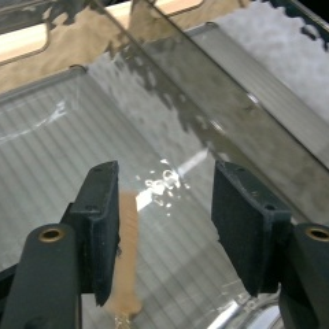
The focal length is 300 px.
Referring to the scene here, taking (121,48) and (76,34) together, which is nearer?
(121,48)

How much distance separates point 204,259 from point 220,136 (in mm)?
95

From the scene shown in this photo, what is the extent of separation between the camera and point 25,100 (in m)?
0.26

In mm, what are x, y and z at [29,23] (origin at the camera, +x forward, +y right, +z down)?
(220, -104, -109)

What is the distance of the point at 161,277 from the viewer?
0.690 feet

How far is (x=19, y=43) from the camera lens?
229 mm

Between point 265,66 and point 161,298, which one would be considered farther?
point 265,66

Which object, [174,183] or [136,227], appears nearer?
[136,227]

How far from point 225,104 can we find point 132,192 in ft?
0.33

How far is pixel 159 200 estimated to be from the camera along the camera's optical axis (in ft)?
0.79

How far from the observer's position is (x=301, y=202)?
0.23 m

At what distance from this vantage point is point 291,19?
319mm

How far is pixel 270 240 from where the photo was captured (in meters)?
0.07

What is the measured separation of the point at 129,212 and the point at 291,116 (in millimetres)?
222

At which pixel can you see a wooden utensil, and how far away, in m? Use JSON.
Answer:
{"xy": [126, 255], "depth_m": 0.200}

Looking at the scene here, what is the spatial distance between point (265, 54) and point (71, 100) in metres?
0.23

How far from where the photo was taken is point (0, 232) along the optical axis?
19.5cm

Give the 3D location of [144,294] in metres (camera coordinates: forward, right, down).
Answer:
(0.201, -0.014, 0.088)
